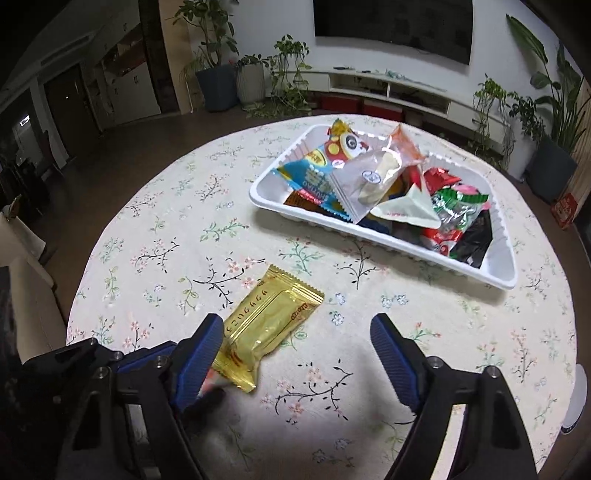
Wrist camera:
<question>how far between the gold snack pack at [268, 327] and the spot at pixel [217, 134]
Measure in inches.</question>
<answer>73.6 in</answer>
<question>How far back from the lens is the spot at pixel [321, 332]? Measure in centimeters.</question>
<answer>15.0 cm</answer>
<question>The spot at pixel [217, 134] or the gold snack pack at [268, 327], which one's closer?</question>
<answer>the gold snack pack at [268, 327]</answer>
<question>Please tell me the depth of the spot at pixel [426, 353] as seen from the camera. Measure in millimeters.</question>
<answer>135 mm</answer>
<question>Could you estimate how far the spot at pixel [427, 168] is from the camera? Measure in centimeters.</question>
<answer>25.9 cm</answer>
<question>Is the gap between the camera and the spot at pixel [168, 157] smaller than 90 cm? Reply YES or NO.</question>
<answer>NO</answer>
